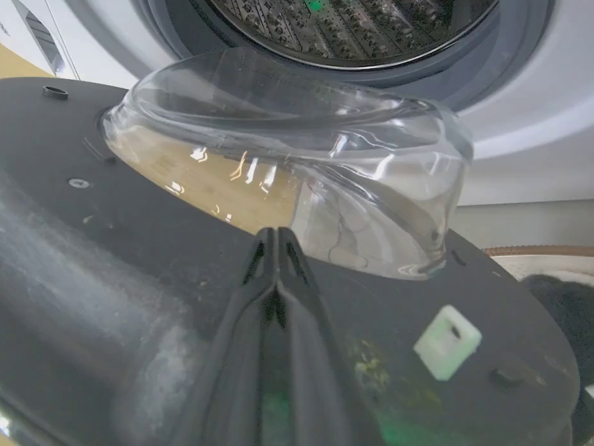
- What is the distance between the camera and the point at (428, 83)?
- approximately 344 mm
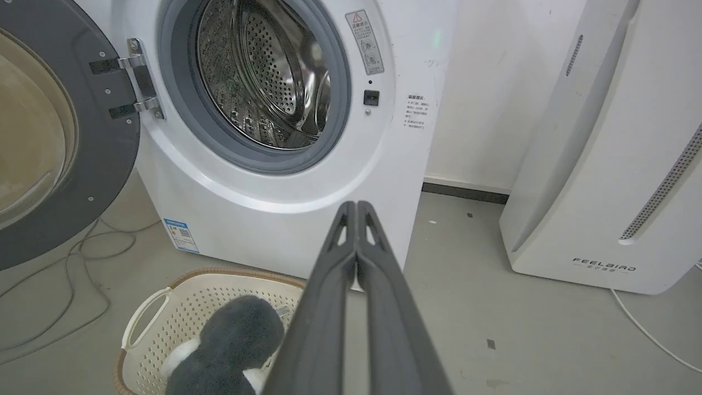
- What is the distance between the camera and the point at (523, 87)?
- approximately 773 mm
